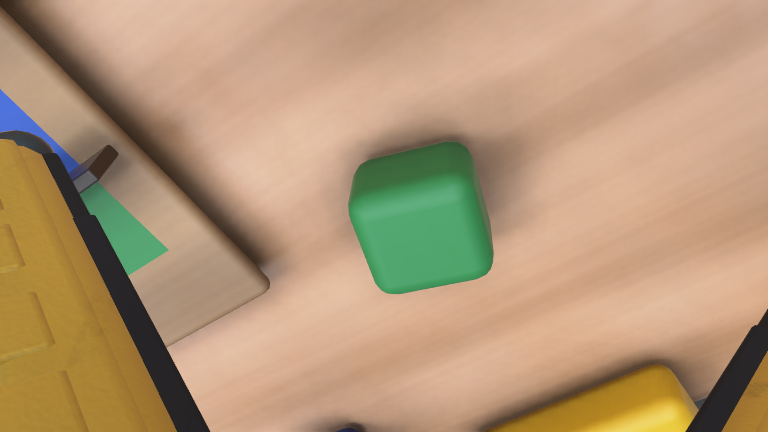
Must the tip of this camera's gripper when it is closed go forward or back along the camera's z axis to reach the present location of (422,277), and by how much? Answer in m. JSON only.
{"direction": "forward", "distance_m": 0.125}

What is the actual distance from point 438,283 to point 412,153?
0.046 meters

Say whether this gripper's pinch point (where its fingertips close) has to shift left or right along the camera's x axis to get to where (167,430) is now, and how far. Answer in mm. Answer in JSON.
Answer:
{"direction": "left", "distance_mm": 26}

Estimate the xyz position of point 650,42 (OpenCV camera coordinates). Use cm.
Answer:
(8.6, -5.6, 22.8)

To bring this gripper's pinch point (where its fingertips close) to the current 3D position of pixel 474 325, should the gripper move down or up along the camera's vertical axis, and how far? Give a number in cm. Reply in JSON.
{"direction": "down", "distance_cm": 3.7}

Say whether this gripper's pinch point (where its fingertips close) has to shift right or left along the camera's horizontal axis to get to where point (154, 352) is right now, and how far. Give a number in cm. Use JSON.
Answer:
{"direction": "left", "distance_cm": 3.0}

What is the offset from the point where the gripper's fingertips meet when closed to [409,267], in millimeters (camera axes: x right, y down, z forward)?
(4, 8, 123)

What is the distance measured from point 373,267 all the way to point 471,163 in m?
0.049

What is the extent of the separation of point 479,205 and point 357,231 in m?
0.042

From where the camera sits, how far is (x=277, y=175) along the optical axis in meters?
0.264

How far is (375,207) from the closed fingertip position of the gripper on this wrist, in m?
0.113

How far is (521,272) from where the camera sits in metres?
0.283

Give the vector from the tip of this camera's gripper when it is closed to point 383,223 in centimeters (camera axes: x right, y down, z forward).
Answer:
(-0.5, -0.8, 11.3)

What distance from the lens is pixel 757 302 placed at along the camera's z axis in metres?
0.284

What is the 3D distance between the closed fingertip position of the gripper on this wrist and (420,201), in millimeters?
110

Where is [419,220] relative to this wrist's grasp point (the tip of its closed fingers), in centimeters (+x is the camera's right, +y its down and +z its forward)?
(0.6, -0.9, 11.2)

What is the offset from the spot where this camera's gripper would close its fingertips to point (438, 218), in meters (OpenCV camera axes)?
(0.013, -0.009, 0.111)

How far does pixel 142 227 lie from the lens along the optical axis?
10.26 inches

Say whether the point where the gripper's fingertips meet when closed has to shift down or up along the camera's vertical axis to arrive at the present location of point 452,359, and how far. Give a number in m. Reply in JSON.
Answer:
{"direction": "down", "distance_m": 0.054}

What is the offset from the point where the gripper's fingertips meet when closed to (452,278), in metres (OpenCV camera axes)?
(0.018, 0.012, 0.125)
